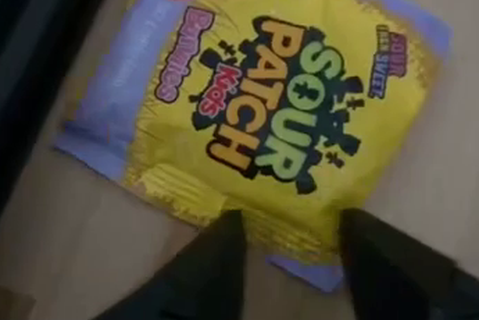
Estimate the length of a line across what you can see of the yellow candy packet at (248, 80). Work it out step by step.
Physical size ≈ 7.2 cm
Opposite edges: (125, 16), (392, 156)
Apparent size = sqrt((392 - 125)^2 + (156 - 16)^2) = 301 px
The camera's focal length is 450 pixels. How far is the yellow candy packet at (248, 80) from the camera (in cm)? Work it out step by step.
Distance = focal length * physical size / apparent size = 450 * 7.2 / 301 = 10.8 cm
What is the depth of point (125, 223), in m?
0.105
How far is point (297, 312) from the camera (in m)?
0.104
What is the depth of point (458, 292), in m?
0.065
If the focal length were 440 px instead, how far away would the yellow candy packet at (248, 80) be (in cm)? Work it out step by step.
Distance = focal length * physical size / apparent size = 440 * 7.2 / 301 = 10.5 cm
